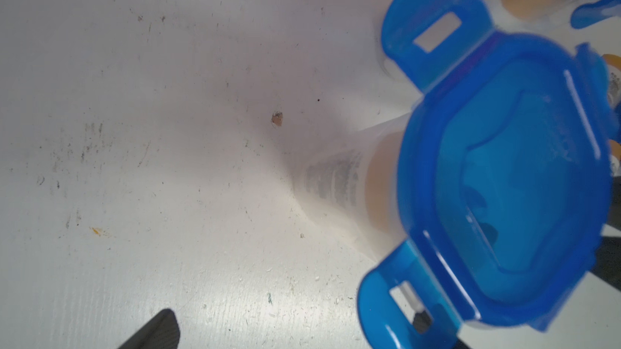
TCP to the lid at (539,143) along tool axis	2 cm.
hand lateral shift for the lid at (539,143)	Right 9 cm.
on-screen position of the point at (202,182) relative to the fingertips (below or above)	Above.
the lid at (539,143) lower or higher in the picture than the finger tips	Higher.
